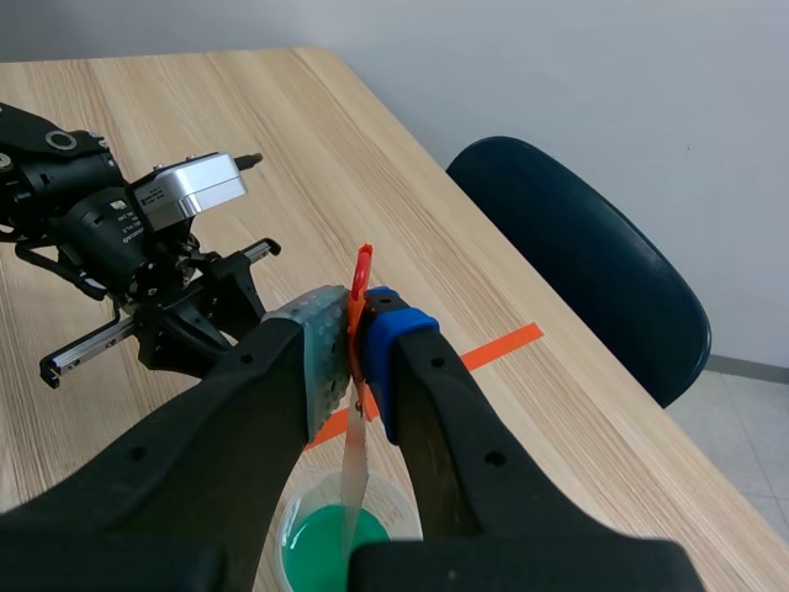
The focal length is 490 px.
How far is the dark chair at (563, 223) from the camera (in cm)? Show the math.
Actual span ≈ 40.5 cm
Edges: (485, 138), (699, 371)
Span in pixels = √((699 - 485)² + (371 - 138)²) = 316 px
Depth = focal length × actual span / span in pixels = 490 × 40.5 / 316 = 62.8 cm
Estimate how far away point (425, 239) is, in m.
0.610
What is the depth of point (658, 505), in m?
0.453
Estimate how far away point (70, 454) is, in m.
0.370
